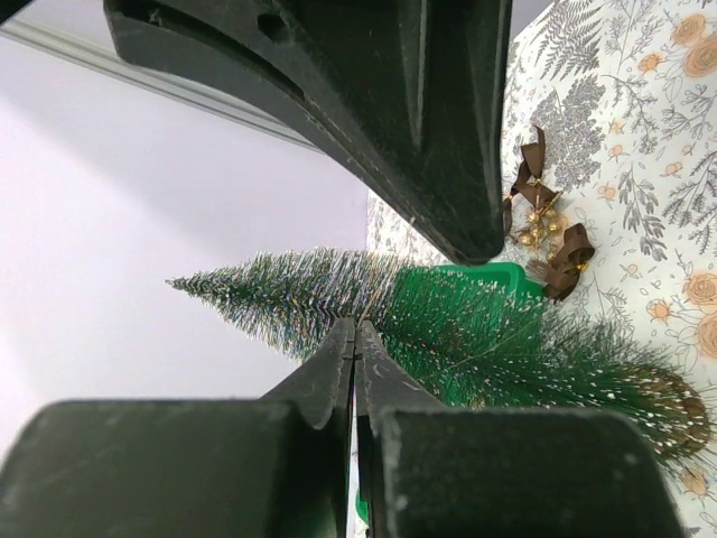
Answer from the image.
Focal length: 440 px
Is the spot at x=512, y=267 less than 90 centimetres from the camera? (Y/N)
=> Y
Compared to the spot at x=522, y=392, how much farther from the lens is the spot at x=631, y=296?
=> approx. 15.3 centimetres
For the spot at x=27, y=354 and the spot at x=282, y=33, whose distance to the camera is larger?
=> the spot at x=27, y=354
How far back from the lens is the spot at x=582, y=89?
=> approx. 51.9 centimetres
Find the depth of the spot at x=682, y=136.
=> approx. 40.4 centimetres
